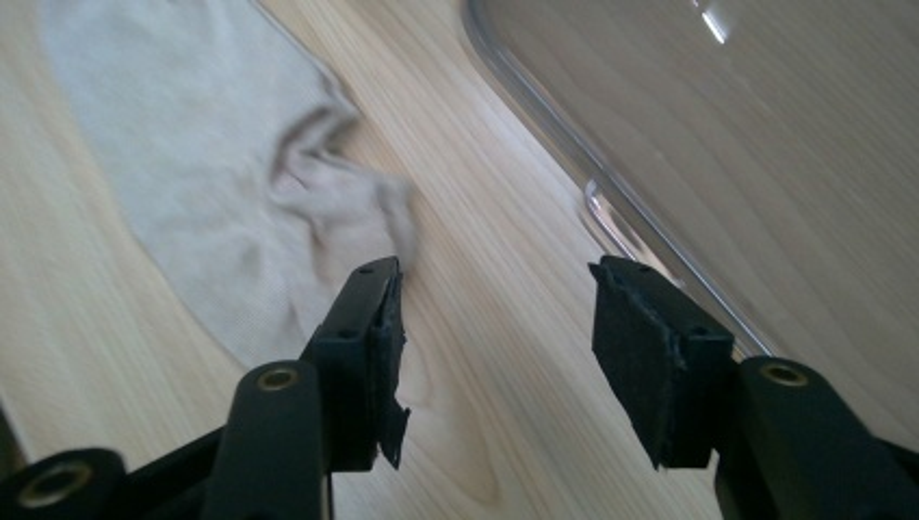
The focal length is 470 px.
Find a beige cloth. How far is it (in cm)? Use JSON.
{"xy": [211, 109], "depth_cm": 17.7}
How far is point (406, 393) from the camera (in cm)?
15.3
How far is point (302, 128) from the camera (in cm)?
17.4
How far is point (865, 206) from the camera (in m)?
0.160
